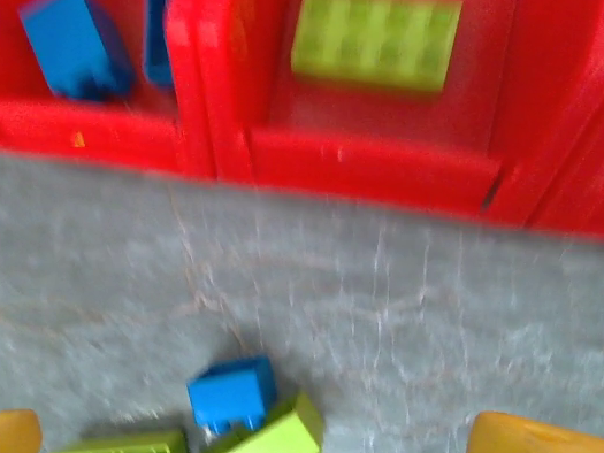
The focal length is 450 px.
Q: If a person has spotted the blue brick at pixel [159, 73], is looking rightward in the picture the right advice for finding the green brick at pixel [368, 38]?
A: yes
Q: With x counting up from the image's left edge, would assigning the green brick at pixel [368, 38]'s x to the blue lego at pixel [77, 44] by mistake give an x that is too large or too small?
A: too large
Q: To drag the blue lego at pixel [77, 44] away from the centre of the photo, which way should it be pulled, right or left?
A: left
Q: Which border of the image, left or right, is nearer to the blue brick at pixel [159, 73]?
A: left
